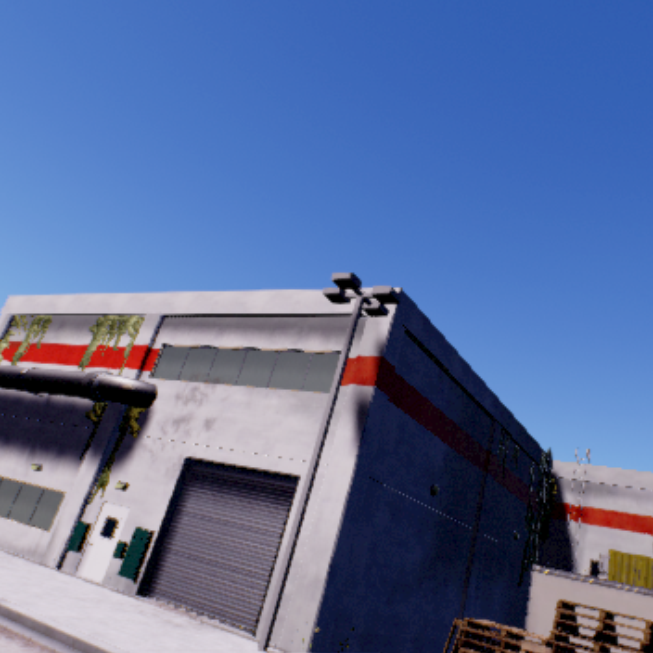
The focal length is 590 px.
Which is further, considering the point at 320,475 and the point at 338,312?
the point at 338,312

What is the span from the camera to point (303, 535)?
17.6 meters

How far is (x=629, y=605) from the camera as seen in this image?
57.9 ft

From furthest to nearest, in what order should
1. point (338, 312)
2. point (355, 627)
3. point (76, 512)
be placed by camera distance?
point (76, 512), point (338, 312), point (355, 627)

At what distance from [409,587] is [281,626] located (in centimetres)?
584

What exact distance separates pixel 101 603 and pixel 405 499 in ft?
31.4

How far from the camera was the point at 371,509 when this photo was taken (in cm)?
1861

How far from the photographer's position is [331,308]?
2066 cm

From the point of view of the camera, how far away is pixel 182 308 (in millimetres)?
25010

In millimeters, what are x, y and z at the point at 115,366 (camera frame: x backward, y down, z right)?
(-26047, 1738, -8538)

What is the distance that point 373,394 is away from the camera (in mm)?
18227

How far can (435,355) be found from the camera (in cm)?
2157

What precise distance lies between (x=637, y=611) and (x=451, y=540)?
7.70 m

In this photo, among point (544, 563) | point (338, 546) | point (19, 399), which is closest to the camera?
point (338, 546)

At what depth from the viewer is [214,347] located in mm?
23452

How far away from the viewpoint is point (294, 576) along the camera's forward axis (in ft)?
56.3

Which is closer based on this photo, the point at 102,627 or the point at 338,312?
the point at 102,627

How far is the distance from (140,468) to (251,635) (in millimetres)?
7867

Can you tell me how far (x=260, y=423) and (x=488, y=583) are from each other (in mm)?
14899

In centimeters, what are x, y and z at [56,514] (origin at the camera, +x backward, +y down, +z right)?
(-2400, 721, -1001)

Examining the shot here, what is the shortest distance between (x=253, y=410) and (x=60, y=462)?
30.8 feet

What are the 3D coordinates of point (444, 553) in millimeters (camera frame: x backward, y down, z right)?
(-23078, 9079, 4776)
